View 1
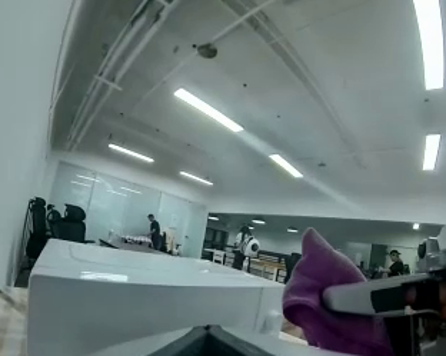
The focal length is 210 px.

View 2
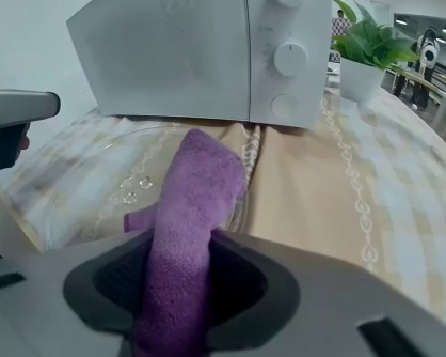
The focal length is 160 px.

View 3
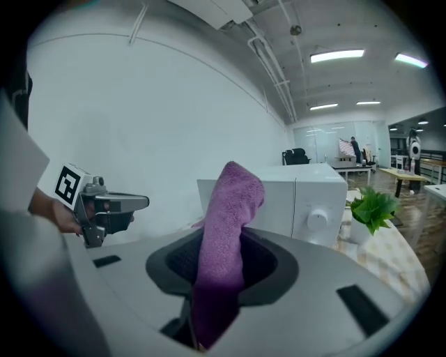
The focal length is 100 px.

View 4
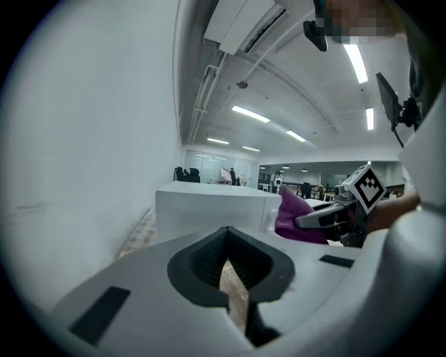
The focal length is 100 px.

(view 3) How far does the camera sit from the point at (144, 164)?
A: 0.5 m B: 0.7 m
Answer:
A: 0.5 m
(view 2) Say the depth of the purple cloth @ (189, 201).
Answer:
0.1 m
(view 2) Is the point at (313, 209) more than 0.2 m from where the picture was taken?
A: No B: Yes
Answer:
A: No
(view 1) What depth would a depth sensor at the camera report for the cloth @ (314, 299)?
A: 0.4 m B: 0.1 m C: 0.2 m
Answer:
C: 0.2 m
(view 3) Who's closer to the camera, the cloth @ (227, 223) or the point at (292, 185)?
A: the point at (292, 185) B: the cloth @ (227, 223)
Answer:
B: the cloth @ (227, 223)
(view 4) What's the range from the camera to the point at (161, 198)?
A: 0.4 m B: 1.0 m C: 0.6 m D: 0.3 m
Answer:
D: 0.3 m
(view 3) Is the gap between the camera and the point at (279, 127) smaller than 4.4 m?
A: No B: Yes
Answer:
B: Yes
